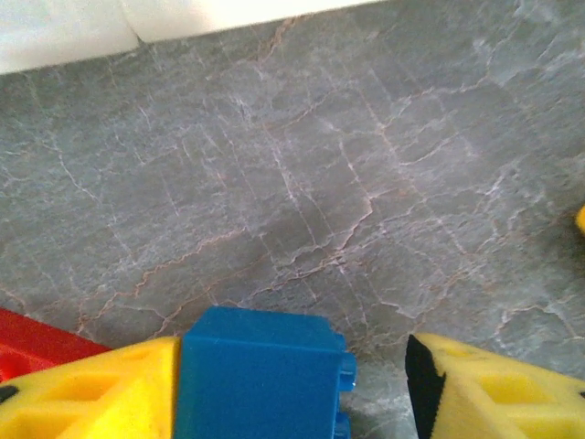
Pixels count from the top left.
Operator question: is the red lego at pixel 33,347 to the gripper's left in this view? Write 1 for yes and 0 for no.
1
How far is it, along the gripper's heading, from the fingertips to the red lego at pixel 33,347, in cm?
0.5 cm
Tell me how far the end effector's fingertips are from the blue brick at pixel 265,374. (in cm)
1.2 cm
